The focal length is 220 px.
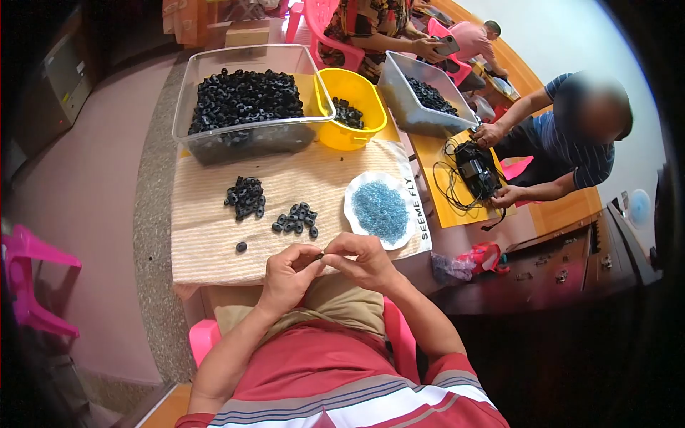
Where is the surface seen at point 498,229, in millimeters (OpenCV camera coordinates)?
(1324, 97, 1445)

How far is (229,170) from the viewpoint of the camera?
409mm

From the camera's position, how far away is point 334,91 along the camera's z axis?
572 millimetres

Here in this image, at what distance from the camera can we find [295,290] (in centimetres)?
31.4

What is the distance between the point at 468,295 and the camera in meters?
1.066

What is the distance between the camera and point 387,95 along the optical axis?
635 mm

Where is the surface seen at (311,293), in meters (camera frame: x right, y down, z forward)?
(-0.063, 0.186, 0.511)

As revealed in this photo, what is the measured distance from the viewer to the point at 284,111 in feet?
1.540

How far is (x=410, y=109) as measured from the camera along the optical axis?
1.799 ft

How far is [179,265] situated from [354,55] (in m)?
0.997

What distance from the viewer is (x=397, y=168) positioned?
0.569m

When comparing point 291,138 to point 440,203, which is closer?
point 291,138

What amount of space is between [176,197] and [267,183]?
8.20 inches

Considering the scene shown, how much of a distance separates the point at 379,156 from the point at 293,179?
246mm

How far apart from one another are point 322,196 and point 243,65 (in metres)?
1.374

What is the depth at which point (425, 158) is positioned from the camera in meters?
0.645

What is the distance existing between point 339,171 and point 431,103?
0.406 meters

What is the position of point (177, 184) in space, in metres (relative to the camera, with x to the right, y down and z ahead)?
(-0.342, -0.072, 0.376)

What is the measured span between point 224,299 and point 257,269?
115 mm
